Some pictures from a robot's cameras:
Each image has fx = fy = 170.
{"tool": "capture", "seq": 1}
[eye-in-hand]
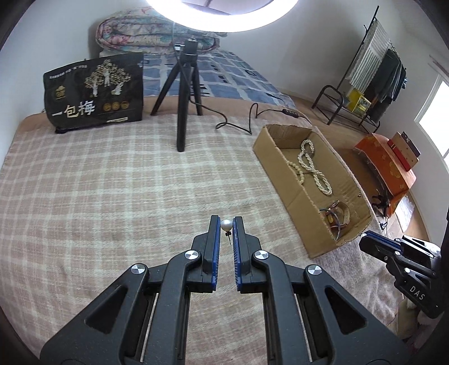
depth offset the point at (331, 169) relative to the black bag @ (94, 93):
113 millimeters.
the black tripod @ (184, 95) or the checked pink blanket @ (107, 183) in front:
The checked pink blanket.
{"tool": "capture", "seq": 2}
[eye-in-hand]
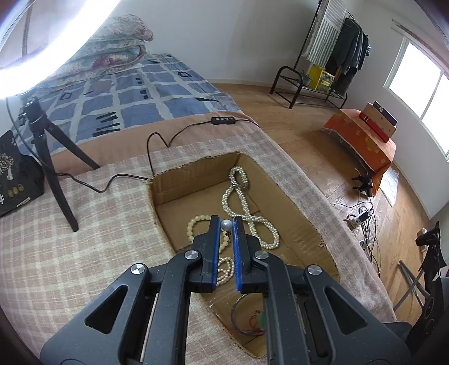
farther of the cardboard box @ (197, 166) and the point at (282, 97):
The point at (282, 97).
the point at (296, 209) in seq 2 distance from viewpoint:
233 millimeters.
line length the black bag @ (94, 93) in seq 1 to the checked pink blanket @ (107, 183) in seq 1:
188 millimeters.
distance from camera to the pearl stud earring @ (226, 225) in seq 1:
121 millimeters.
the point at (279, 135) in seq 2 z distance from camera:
1137 millimeters.
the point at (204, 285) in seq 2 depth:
65 millimeters.
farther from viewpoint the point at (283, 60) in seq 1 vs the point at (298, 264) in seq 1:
The point at (283, 60) in seq 1.
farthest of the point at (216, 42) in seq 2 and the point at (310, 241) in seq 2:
The point at (216, 42) in seq 2.
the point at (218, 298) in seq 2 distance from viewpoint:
181 millimeters.
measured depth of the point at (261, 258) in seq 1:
77 millimeters.
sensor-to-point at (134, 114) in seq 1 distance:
311 millimeters.
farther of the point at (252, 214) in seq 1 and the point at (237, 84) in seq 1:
The point at (237, 84) in seq 1.
